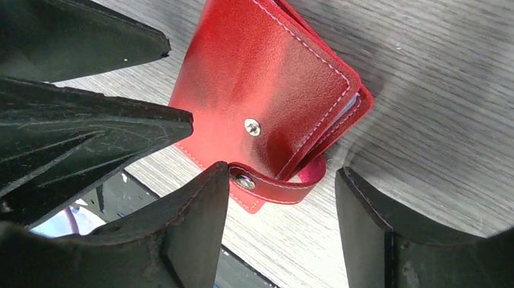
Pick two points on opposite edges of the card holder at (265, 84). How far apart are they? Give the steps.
Actual size: about 8.1 cm
Opposite edges: (193, 37), (325, 160)
Apparent size = sqrt((325 - 193)^2 + (160 - 37)^2) = 180 px
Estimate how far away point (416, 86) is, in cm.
11.8
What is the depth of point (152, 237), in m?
0.067
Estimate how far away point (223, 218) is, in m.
0.139
